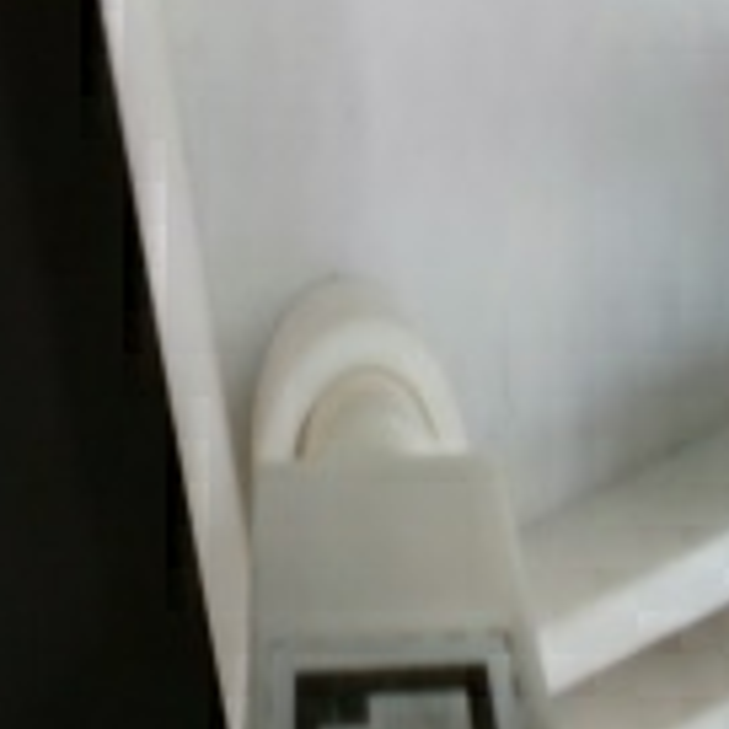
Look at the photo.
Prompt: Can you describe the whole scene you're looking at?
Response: I see a blurry close-up of a pale, whitish surface with a light edge along its left side and a pale ledge at the lower right. A cream arch-shaped piece sits behind a greyish block with a dark-framed opening at the bottom. The far left of the view is almost completely black.

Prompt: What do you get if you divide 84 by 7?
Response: 84 divided by 7 is 12.

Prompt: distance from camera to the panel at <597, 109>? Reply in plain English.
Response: The range from the camera to the panel at <597, 109> is 152 mm.

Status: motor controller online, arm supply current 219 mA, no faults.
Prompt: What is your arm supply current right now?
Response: My arm supply current is 219 mA.

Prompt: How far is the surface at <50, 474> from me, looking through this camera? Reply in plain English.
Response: The surface at <50, 474> is at a depth of 145 mm.

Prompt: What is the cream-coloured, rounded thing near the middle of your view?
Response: It's a smooth, arch-shaped piece with a raised rim, but the photo is too blurry for me to say exactly what it is.

